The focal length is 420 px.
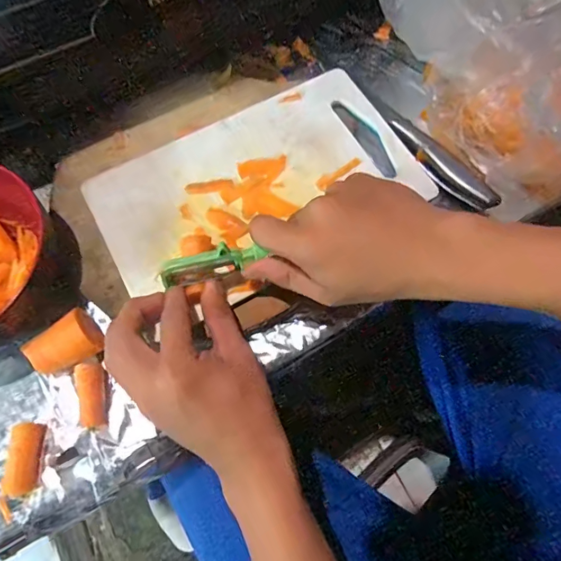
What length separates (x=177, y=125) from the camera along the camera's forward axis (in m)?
0.364

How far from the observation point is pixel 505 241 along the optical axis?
238 mm

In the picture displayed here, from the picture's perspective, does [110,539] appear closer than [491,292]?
No

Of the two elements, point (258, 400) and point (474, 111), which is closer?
point (258, 400)

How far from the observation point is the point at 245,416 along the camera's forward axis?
0.811 ft

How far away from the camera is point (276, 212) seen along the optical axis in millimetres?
321

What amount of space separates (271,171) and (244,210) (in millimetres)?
41

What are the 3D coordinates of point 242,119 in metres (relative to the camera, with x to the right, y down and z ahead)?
(-0.032, -0.136, 0.358)

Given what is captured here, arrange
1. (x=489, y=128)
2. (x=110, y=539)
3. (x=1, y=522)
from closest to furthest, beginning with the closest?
(x=1, y=522) → (x=489, y=128) → (x=110, y=539)

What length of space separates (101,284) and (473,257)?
9.94 inches

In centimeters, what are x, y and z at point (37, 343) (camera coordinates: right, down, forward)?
(-16.4, 4.2, 28.6)

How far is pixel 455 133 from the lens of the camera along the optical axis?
35.4 centimetres

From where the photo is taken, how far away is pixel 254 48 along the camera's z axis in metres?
0.417

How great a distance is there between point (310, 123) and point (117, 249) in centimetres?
18.6

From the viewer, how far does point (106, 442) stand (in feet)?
0.948

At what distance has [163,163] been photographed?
347 millimetres

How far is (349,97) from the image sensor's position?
36.4 cm

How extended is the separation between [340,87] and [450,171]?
120mm

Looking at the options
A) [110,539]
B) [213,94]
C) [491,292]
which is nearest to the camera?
[491,292]

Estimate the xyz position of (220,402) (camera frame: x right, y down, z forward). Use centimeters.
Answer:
(-3.5, 7.0, 24.3)

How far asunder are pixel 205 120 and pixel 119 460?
273 millimetres

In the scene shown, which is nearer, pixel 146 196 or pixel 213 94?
pixel 146 196

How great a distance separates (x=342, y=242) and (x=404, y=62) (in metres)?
0.261
